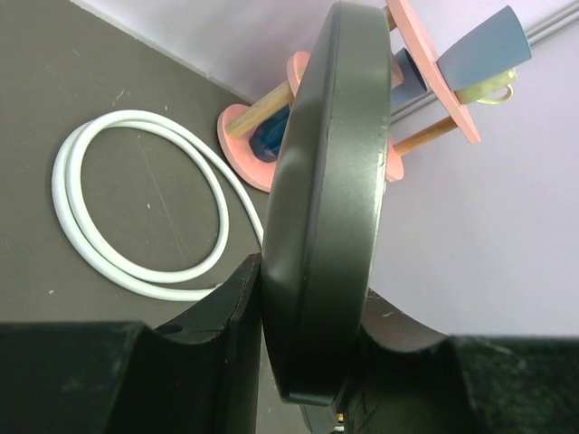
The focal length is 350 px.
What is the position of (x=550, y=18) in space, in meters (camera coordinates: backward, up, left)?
(-0.755, 0.430, -0.553)

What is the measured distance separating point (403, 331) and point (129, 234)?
1.378 feet

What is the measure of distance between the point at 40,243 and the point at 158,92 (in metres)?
0.313

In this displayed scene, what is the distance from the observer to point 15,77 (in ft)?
1.294

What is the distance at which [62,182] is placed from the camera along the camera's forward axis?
375mm

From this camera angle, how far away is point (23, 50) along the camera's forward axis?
414 millimetres

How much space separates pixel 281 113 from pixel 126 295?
0.372m

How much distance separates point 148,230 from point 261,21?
17.09 inches

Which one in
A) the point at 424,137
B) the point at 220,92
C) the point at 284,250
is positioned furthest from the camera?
the point at 424,137

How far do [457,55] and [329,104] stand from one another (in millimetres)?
522

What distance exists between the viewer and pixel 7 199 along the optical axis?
34.2cm

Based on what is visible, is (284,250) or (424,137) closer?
(284,250)

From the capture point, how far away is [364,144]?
78 millimetres

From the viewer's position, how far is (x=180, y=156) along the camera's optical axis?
0.546 meters

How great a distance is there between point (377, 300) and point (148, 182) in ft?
1.472

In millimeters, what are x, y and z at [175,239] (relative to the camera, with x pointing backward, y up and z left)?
(-480, -29, 162)

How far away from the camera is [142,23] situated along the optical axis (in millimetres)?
587

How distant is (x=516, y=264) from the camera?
744 mm

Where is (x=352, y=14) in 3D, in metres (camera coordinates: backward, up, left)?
(-0.091, 0.053, -0.015)

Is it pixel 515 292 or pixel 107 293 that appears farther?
pixel 515 292

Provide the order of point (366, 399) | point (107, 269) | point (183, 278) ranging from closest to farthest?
1. point (366, 399)
2. point (107, 269)
3. point (183, 278)

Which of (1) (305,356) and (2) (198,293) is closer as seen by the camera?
(1) (305,356)

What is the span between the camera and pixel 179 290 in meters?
0.444
